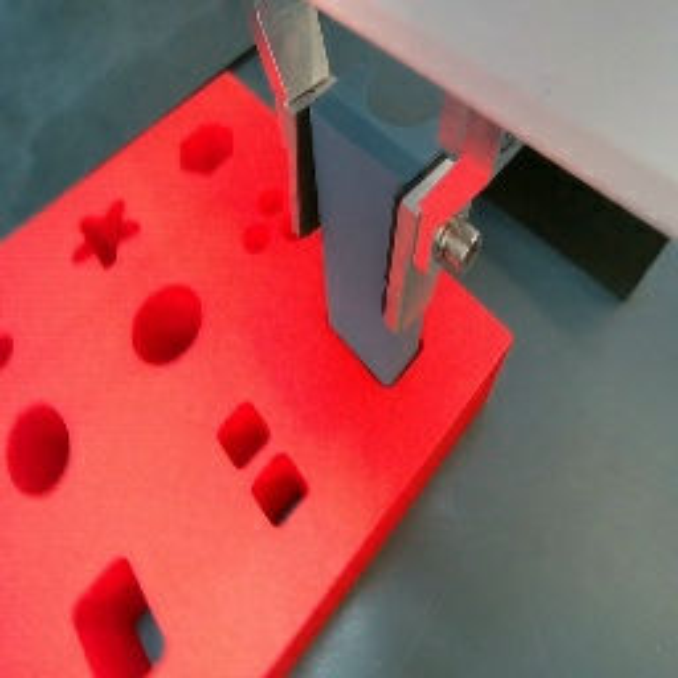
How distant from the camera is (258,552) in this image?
0.159 metres

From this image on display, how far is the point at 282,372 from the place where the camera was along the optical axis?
0.619 feet

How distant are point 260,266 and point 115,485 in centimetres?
10.1

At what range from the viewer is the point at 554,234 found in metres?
0.260

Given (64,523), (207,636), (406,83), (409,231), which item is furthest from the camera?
(406,83)

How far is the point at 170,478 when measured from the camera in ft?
0.569

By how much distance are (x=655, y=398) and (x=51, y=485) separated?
31.4 cm

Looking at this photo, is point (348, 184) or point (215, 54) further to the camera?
point (215, 54)

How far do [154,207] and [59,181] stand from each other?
0.129 m

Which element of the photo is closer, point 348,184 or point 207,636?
point 348,184

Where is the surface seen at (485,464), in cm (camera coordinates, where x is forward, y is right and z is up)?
(21.5, 8.1, -4.8)

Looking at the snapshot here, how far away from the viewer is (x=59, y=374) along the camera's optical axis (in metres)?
0.198

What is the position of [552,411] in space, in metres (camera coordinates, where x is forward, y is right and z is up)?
(0.223, 0.120, -0.028)

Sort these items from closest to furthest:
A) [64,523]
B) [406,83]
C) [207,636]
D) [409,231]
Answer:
[409,231] → [207,636] → [64,523] → [406,83]

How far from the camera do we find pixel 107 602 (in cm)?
17.1

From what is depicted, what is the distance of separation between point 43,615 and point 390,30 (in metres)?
0.189

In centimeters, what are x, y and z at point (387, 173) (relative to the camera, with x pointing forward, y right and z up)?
(11.3, 1.6, 3.5)

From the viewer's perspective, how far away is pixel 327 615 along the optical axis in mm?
182

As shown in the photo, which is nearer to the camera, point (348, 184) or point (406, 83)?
point (348, 184)

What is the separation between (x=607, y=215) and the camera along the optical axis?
22.7 centimetres

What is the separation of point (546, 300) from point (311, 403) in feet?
0.526

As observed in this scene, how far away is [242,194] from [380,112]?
0.489 feet

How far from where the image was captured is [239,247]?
219 mm
